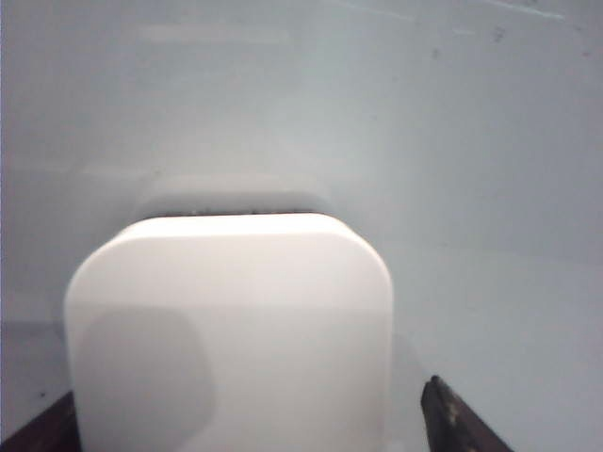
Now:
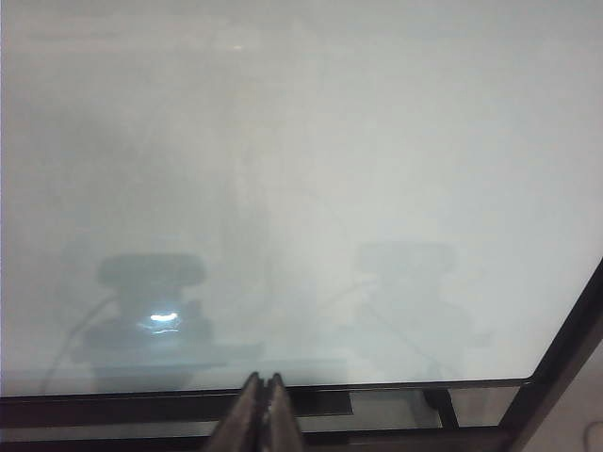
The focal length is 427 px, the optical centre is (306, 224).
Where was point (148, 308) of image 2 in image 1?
out of view
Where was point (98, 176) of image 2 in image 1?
out of view
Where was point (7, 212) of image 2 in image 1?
out of view
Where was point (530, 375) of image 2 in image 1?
out of view
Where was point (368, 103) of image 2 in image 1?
out of view
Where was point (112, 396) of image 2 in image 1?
out of view
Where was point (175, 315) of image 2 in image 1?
out of view
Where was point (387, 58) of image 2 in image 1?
out of view
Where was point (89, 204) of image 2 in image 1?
out of view
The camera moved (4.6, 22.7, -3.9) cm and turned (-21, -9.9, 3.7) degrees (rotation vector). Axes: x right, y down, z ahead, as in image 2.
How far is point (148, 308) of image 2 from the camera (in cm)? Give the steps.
Match in image 1: out of view, so can't triangulate
Estimated depth ≈ 38.6 cm
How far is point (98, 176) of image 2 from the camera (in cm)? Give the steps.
Match in image 1: out of view, so can't triangulate
Estimated depth ≈ 30.3 cm
